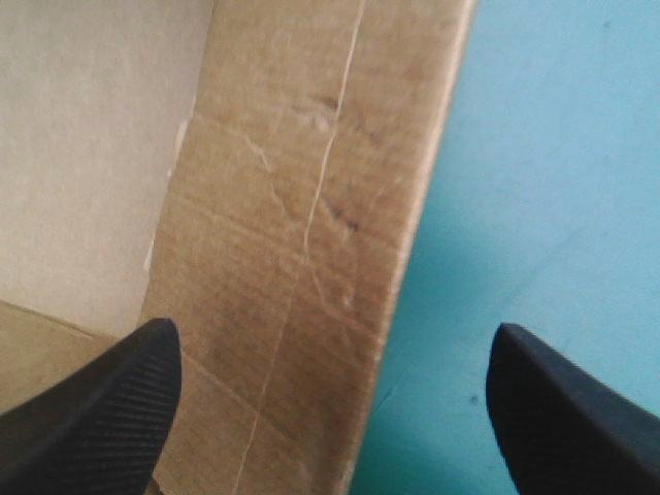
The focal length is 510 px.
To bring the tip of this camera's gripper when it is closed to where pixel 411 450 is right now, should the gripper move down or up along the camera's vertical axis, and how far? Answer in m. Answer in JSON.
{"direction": "down", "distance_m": 0.071}

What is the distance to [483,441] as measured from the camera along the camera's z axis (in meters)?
0.227

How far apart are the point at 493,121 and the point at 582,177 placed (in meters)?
0.044

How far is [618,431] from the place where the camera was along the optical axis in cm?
7.6

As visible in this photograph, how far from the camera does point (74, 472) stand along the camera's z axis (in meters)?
0.076

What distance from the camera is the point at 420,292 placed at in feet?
0.754

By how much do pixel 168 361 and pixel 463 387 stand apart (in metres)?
0.155

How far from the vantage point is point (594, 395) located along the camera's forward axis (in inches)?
3.46

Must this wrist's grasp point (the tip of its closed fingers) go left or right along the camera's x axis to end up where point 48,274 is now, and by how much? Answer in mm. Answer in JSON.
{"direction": "left", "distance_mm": 138}

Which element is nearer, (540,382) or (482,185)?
(540,382)

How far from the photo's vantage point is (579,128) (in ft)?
0.718

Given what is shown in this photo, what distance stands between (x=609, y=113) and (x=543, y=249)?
0.063 metres

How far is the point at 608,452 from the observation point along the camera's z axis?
0.074 m

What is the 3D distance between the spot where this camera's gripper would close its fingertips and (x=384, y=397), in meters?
0.123

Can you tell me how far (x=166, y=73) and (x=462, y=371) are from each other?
192 mm

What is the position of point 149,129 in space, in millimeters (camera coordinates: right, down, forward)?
(-85, -44, 241)

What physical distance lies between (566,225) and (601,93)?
2.26 inches

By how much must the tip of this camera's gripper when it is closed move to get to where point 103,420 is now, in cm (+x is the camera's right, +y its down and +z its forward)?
(-3.9, 0.0, -3.7)

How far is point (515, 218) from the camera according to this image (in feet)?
0.732

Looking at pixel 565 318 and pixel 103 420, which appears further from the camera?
pixel 565 318

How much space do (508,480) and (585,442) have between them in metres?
0.170

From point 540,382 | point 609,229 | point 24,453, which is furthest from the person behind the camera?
point 609,229

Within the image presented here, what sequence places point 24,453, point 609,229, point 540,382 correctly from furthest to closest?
point 609,229
point 540,382
point 24,453

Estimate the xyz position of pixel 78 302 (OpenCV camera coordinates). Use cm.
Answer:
(-12.1, 3.8, 24.9)

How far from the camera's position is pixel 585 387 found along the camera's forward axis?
0.091m

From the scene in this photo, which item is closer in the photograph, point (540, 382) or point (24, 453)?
point (24, 453)

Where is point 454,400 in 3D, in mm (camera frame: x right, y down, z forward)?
(56, 79, 228)
